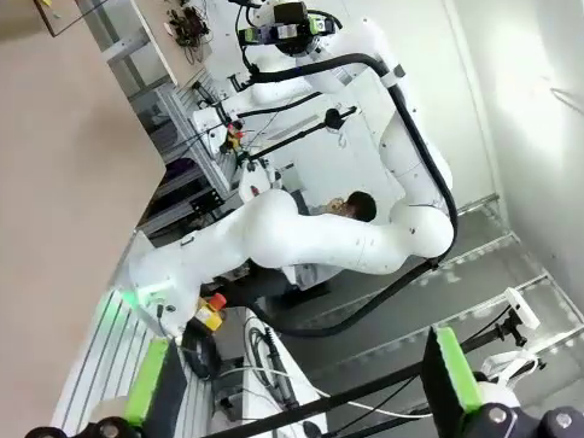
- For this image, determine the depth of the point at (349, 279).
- 4.091 m
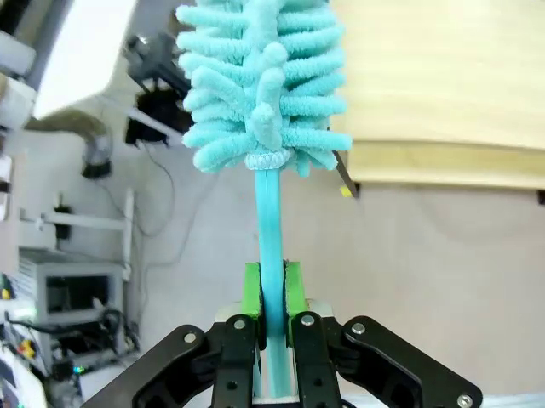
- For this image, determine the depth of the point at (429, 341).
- 0.507 m
